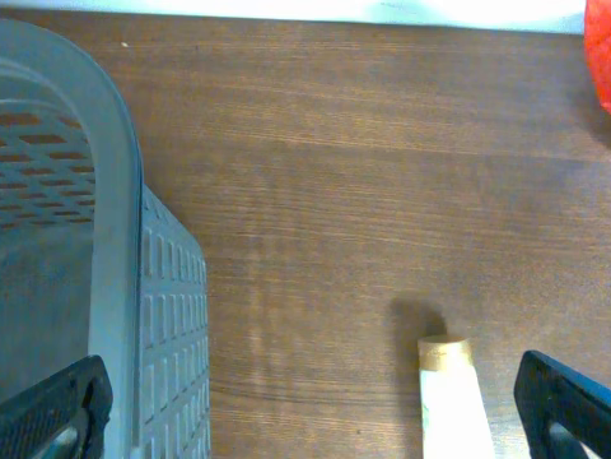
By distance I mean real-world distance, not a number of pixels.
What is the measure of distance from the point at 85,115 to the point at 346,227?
0.989 feet

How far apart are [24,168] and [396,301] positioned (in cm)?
34.0

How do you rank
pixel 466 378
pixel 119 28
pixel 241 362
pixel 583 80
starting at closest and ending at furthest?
pixel 466 378
pixel 241 362
pixel 583 80
pixel 119 28

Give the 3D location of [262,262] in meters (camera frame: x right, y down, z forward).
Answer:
(-0.044, 0.034, 0.435)

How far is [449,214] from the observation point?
435 mm

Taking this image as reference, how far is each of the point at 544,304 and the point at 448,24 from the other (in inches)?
12.81

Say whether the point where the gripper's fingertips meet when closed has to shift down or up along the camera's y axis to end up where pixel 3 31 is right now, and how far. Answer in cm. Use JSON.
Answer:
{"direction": "up", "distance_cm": 11.8}

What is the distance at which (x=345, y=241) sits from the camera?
435 millimetres

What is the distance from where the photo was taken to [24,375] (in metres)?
0.416

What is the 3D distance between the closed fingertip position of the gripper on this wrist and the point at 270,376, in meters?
0.342

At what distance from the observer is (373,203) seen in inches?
17.33

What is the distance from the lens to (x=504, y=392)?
40.3 cm

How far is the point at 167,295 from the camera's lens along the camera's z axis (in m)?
0.246

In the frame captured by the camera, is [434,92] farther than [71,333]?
Yes

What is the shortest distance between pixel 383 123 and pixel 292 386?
11.61 inches

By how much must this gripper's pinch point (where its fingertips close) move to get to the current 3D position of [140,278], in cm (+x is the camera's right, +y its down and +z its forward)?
(-6.6, -1.5, 6.8)

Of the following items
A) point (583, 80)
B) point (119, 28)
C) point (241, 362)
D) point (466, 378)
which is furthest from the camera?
point (119, 28)

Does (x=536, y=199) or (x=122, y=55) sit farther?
(x=122, y=55)

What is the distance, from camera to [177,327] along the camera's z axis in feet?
0.900

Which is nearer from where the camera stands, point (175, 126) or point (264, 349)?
point (264, 349)

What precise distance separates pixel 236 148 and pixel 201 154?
3.8cm

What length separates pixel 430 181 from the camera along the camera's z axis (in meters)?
0.441

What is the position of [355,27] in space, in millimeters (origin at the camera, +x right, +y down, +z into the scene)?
(58, -233, 475)

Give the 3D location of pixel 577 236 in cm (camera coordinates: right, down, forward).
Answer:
(28.6, 0.7, 42.5)

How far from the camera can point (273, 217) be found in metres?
0.442

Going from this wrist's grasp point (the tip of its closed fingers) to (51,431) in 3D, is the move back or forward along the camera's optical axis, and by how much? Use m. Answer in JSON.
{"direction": "back", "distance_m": 0.018}

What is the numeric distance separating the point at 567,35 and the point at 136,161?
1.671ft
